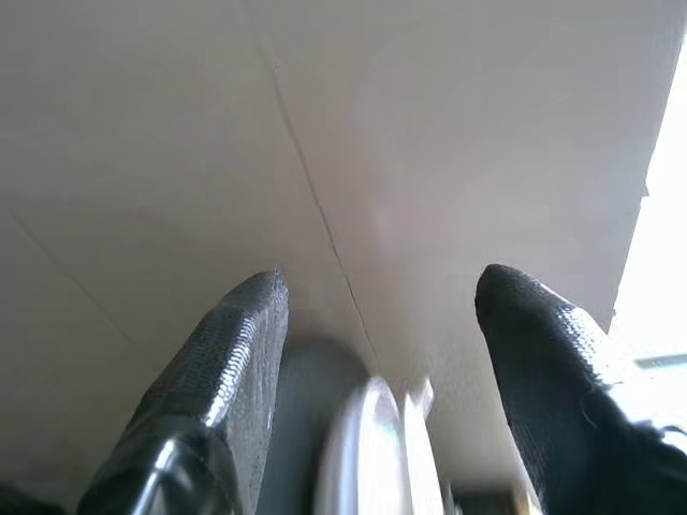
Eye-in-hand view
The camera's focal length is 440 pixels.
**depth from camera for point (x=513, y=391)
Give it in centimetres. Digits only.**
8

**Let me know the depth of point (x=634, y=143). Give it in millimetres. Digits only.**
322

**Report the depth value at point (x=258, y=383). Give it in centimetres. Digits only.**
7

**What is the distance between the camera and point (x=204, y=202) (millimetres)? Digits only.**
369

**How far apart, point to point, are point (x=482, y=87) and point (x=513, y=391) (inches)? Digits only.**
10

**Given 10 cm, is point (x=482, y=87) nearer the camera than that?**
No

